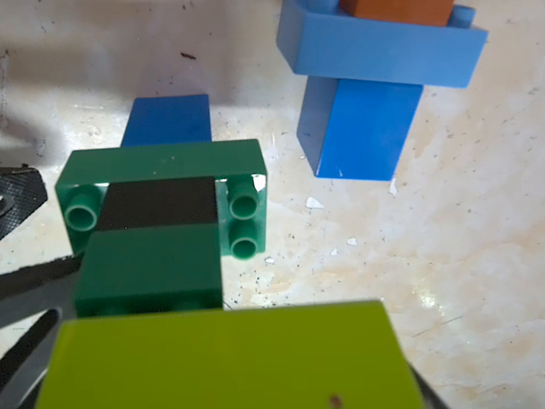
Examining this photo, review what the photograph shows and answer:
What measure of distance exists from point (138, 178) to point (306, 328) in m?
0.062

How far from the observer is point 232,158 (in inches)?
4.62

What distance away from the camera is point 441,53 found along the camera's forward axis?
0.129m

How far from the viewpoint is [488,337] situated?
0.295m

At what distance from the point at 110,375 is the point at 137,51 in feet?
0.371

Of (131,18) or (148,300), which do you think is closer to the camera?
(148,300)

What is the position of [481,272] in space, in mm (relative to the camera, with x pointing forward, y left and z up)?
(253, -123, -34)

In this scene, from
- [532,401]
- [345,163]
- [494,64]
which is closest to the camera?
[345,163]

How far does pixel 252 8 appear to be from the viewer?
138mm

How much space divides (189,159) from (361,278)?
0.154m

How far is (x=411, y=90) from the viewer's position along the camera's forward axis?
0.447ft

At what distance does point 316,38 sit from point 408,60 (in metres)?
0.033

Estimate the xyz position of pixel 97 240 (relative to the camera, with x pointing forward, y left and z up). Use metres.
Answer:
(0.089, 0.043, -0.008)

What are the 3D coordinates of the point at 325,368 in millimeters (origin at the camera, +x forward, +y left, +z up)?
(73, -8, -26)

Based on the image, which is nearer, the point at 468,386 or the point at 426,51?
the point at 468,386

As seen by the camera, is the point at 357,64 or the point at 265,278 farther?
the point at 265,278

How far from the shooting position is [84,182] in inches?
4.15

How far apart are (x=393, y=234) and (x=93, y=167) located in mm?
166

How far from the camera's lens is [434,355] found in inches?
3.96

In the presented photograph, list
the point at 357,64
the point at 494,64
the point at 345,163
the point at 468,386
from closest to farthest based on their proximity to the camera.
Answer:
the point at 468,386 → the point at 357,64 → the point at 345,163 → the point at 494,64

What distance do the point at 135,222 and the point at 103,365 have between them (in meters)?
0.035

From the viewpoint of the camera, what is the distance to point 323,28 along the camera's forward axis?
0.117 m

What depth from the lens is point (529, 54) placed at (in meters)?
0.172
